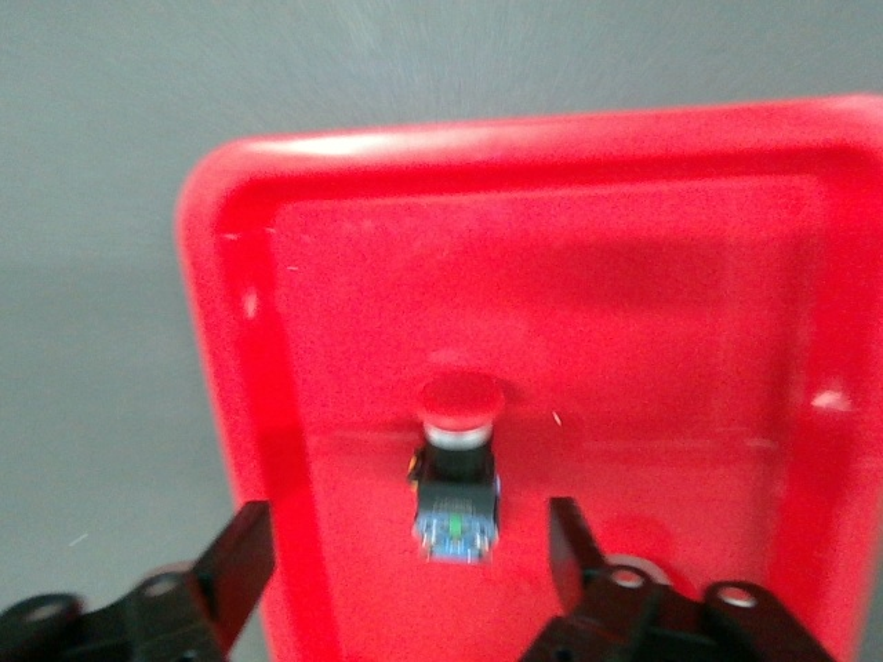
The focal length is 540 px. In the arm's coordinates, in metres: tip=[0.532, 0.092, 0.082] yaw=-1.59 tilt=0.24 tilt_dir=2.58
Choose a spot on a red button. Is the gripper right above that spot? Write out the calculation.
Red button: pixel (461, 400)
Going straight down, the gripper lands at: (437, 448)
Gap right in the picture ≈ 0.009 m
Gap up in the picture ≈ 0.014 m
Picture right, in the arm's axes = (cos(yaw), sin(yaw)) = (cos(-1.59), sin(-1.59)) = (-0.019, -1.000)
Picture up, in the arm's axes = (-sin(yaw), cos(yaw)) = (1.000, -0.019)
Move = gap right × picture right + gap up × picture up = 0.009 × (-0.019, -1.000) + 0.014 × (1.000, -0.019) = (0.014, -0.009) m
New position = tip + move = (0.532, 0.092) + (0.014, -0.009) = (0.546, 0.083) m
Distance to move = √(0.014² + (-0.009)²) = 0.017 m
Lined up (within 0.02 m)? 0.017 < 0.02, so yes
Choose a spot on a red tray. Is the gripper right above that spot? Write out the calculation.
Red tray: pixel (660, 276)
Going straight down, the gripper lands at: (437, 448)
Gap right in the picture ≈ 0.088 m
Gap up in the picture ≈ 0.068 m
Picture right, in the arm's axes = (cos(yaw), sin(yaw)) = (cos(-1.59), sin(-1.59)) = (-0.019, -1.000)
Picture up, in the arm's axes = (-sin(yaw), cos(yaw)) = (1.000, -0.019)
Move = gap right × picture right + gap up × picture up = 0.088 × (-0.019, -1.000) + 0.068 × (1.000, -0.019) = (0.066, -0.089) m
New position = tip + move = (0.532, 0.092) + (0.066, -0.089) = (0.598, 0.003) m
Distance to move = √(0.066² + (-0.089)²) = 0.111 m
Lined up (within 0.02 m)? 0.111 ≥ 0.02, so no
